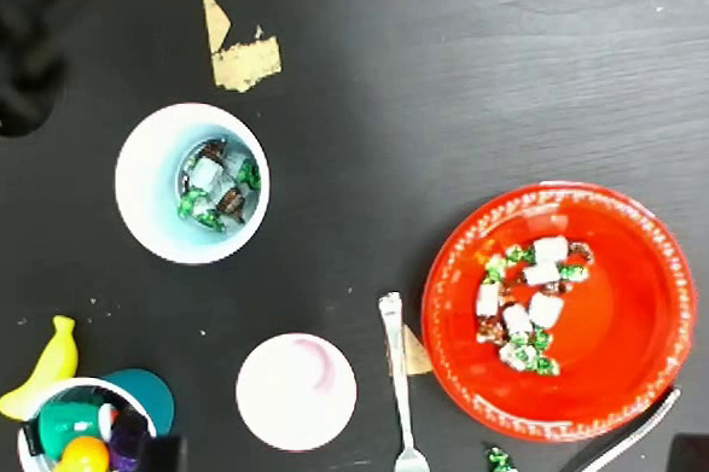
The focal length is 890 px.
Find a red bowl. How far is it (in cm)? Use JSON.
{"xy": [626, 321], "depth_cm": 63.1}
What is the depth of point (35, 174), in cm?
68.3
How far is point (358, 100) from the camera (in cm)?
63.8
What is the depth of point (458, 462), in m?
0.69
